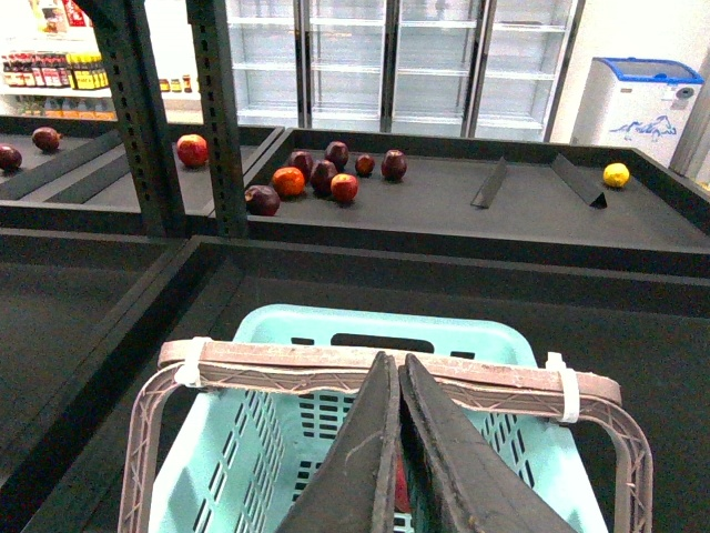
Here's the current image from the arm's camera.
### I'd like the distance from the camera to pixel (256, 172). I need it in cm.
119.9 cm

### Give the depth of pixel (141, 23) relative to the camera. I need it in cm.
70.5 cm

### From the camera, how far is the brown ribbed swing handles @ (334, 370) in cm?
24.2 cm

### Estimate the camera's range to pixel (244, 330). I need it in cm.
44.0 cm

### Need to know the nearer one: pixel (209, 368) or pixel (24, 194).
Pixel (209, 368)

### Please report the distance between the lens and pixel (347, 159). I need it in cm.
141.7 cm

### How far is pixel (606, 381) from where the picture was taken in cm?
24.1 cm

